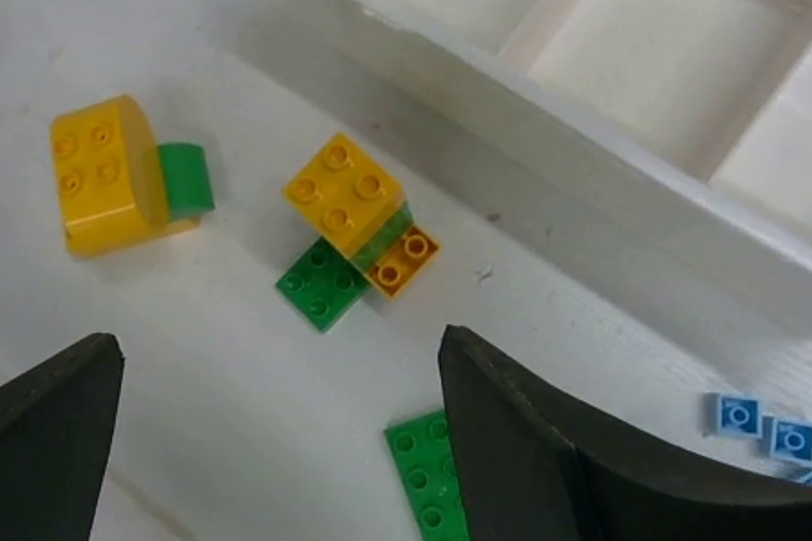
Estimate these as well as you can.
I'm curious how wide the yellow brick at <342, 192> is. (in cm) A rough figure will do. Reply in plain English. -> A gripper closing on the yellow brick at <342, 192> needs an opening of about 3 centimeters.
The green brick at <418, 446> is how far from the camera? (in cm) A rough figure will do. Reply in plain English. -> From where the picture was taken, the green brick at <418, 446> is about 30 centimeters away.
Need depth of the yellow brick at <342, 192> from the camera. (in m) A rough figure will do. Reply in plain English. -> The camera sees the yellow brick at <342, 192> at a depth of 0.25 meters.
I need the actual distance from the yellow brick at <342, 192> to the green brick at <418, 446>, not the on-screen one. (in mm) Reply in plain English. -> Measured in 3D, the distance from the yellow brick at <342, 192> to the green brick at <418, 446> is 120 millimeters.
